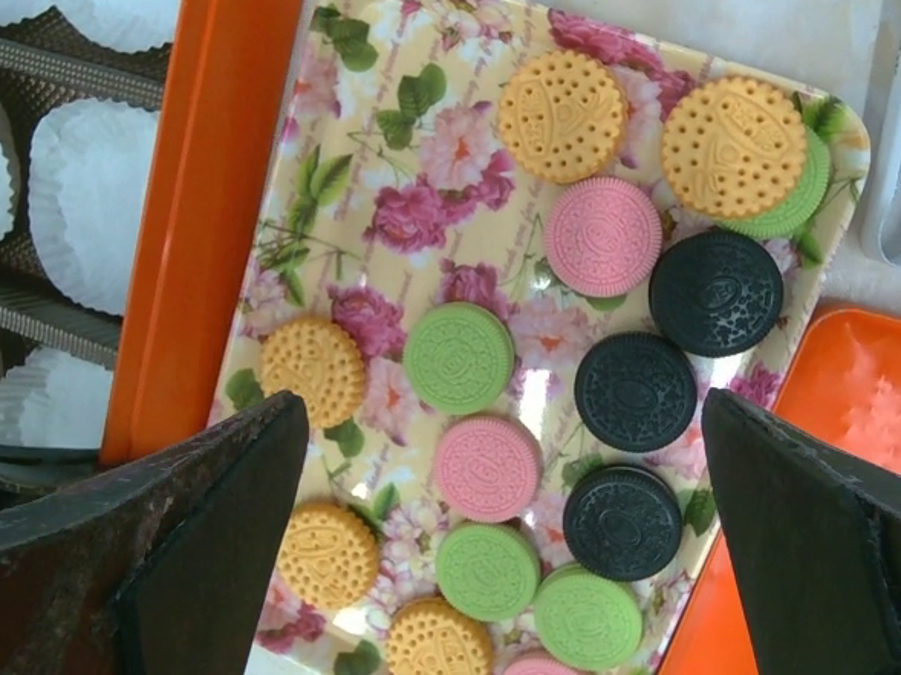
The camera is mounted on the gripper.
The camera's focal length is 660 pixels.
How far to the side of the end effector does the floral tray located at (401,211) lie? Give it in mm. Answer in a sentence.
For the fingers to line up with the floral tray located at (401,211), the hand should shift 45mm to the left.

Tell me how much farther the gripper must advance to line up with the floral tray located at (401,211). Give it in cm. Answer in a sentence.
The gripper's remaining advance to be level with the floral tray located at (401,211) is 12.7cm.

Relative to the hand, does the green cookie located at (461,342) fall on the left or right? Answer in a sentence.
The side of the gripper that the green cookie located at (461,342) is on is the left.

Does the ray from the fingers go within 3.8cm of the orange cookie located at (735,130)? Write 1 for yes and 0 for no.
0

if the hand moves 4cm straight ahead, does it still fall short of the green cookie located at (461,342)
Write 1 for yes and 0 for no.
1

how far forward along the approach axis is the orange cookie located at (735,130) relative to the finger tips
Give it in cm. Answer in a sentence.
Only counting the approach direction, the orange cookie located at (735,130) is forward of the fingertip plane by 11.0cm.

